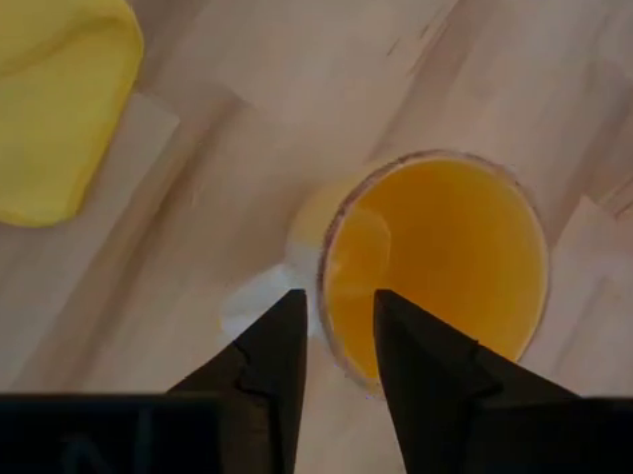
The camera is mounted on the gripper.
If the mug at pixel [422, 227] were in the middle of the frame, which direction, left or right, would the camera turn to put the white handle at pixel [265, 289] there instead? -> left
Taking error as where the robot ended minus where it should be, in image x increasing rightward: if it should be at the white handle at pixel [265, 289] but ended at the mug at pixel [422, 227], is the error negative or positive? -> positive
